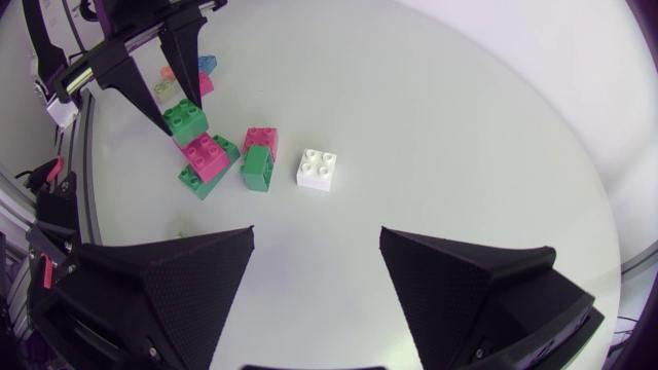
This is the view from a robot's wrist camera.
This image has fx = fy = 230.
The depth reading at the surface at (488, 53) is 45.3 centimeters.
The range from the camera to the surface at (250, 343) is 14.6 centimeters.
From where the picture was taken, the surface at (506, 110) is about 31.9 centimeters away.
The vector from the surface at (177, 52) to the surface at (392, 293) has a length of 26.2 centimeters.
